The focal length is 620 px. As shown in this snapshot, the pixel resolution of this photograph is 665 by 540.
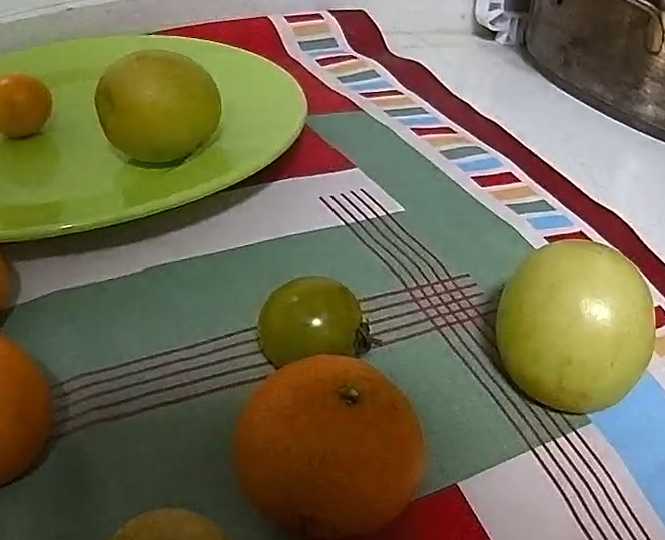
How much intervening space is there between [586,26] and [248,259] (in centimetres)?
31.7

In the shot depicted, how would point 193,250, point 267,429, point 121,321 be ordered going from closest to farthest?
point 267,429 → point 121,321 → point 193,250

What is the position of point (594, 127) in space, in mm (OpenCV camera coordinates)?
(175, -98, 375)

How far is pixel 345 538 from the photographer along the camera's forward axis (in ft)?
0.438

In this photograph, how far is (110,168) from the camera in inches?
9.70

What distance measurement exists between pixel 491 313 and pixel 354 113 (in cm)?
15.6

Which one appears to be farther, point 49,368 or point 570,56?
point 570,56

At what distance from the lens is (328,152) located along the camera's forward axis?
282 millimetres

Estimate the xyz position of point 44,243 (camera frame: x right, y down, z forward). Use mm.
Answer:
(-103, -12, 208)

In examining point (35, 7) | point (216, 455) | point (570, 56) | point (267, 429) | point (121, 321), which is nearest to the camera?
point (267, 429)

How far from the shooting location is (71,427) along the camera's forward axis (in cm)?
14.7

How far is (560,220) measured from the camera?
0.864ft

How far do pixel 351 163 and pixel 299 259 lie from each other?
7.8cm

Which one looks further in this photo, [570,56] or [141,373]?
[570,56]

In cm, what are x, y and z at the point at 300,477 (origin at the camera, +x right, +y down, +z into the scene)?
(-0.6, 4.1, 11.8)

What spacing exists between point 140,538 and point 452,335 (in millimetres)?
122

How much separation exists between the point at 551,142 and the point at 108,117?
239 mm

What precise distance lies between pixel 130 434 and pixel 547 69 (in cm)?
40.6

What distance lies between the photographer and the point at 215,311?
0.619 ft

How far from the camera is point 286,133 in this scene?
0.812 ft

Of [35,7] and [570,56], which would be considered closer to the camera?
[35,7]

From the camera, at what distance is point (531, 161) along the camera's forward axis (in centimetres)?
30.8

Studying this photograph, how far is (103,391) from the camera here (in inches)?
6.21
